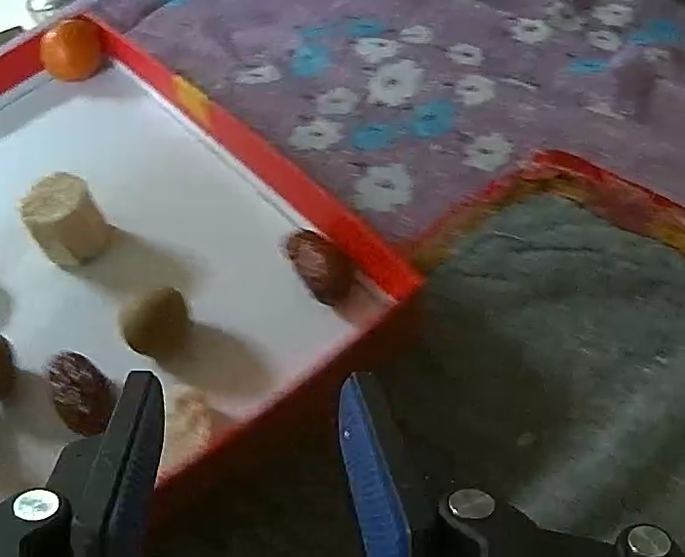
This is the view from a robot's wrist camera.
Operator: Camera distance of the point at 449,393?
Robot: 18.1 cm
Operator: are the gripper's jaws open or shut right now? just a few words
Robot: open, with nothing between them
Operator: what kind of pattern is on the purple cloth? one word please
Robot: floral
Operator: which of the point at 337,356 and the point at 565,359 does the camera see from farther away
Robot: The point at 565,359
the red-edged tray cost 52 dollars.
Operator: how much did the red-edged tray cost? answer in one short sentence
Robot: the tray cost 52 dollars.
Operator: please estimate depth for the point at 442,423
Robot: 17.6 cm
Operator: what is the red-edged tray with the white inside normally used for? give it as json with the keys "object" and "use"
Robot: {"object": "tray", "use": "holding small items"}
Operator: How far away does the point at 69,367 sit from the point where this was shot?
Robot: 17.1 cm
